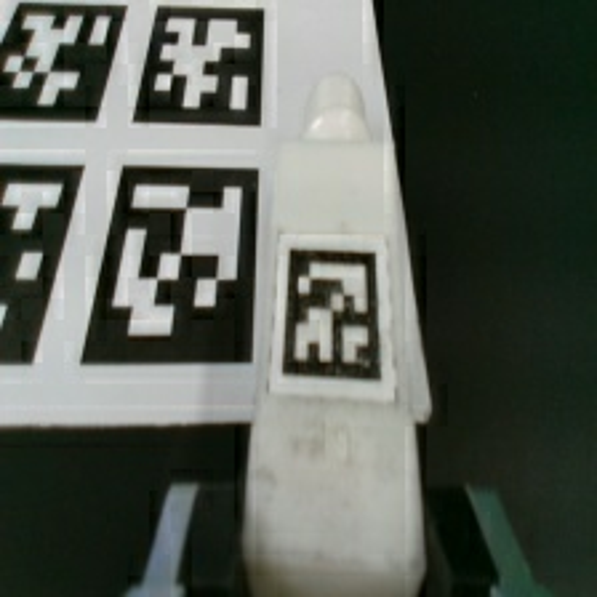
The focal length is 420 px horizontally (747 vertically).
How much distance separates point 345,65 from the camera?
0.586ft

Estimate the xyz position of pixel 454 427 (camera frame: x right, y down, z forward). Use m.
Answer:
(0.041, 0.020, 0.114)

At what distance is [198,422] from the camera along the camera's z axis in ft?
0.37

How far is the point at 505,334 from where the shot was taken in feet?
0.42

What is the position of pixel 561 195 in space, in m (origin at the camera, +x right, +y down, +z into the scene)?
(0.092, -0.020, 0.151)

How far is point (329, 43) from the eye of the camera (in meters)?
0.18

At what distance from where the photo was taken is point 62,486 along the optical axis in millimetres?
105

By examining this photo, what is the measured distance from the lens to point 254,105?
0.17m

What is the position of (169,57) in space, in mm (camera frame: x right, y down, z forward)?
(-56, -56, 177)

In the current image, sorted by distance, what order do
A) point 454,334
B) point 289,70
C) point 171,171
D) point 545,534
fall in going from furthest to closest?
point 289,70 > point 171,171 > point 454,334 > point 545,534

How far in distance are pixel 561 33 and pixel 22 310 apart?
0.738ft

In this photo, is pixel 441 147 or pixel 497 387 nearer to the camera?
pixel 497 387

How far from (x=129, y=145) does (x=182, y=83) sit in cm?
2.7

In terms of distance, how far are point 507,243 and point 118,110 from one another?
0.14 metres

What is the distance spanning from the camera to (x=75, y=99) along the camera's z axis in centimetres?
16.3

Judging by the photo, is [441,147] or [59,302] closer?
[59,302]

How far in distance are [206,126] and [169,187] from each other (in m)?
0.02

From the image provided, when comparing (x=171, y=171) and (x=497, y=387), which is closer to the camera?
(x=497, y=387)

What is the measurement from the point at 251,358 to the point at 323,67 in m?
0.09

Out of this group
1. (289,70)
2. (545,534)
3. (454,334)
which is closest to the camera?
(545,534)

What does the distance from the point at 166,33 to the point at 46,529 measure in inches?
4.96

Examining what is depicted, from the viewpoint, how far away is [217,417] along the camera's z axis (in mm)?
114

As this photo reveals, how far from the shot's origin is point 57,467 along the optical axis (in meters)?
0.11
